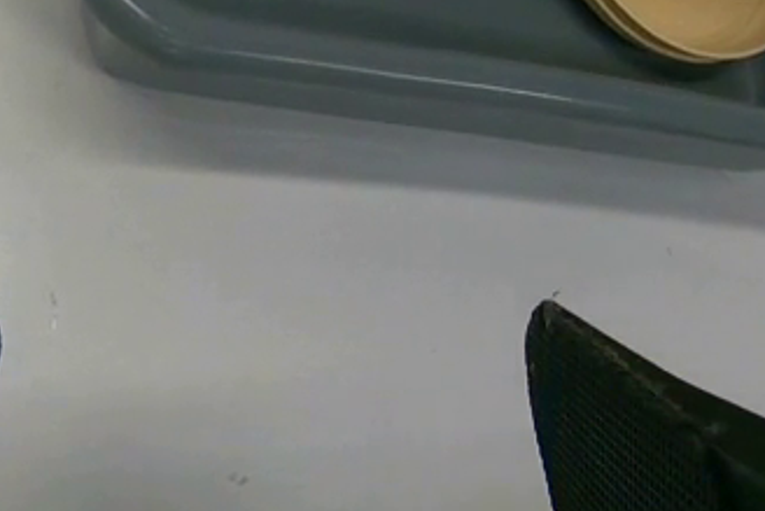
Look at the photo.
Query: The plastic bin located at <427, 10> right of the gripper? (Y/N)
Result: Y
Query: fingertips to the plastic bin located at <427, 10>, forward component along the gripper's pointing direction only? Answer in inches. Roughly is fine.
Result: approx. 13in
